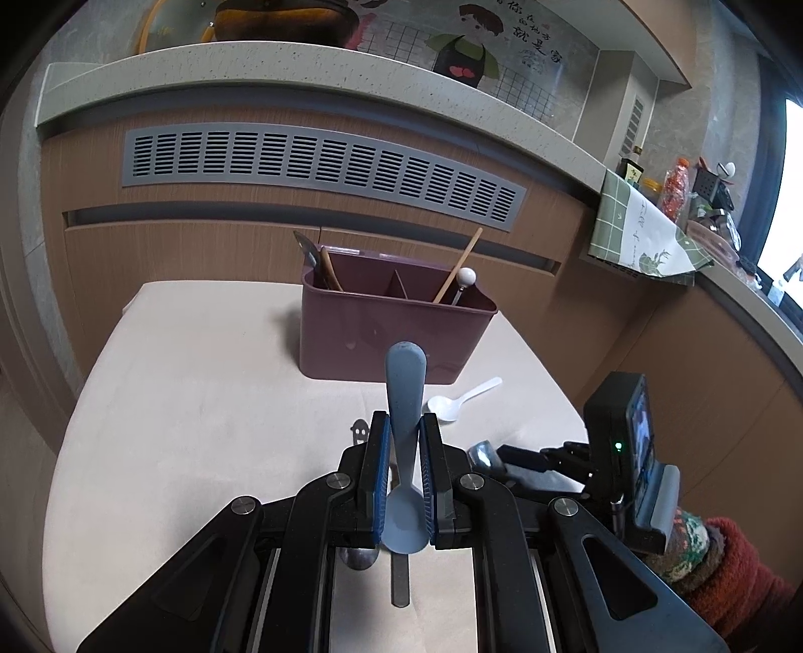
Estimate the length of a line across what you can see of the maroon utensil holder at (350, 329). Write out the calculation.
Actual size ≈ 17.6 cm
Edge pixels: (301, 312), (489, 322)
Size in pixels = sqrt((489 - 301)^2 + (322 - 312)^2) = 188 px
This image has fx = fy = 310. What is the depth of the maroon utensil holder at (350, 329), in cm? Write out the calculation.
Depth = focal length * actual size / size in pixels = 310 * 17.6 / 188 = 29.0 cm
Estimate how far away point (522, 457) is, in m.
0.26
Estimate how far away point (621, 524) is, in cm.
12.6
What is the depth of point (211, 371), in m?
0.26
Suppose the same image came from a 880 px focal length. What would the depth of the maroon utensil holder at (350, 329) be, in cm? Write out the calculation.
Depth = focal length * actual size / size in pixels = 880 * 17.6 / 188 = 82.4 cm
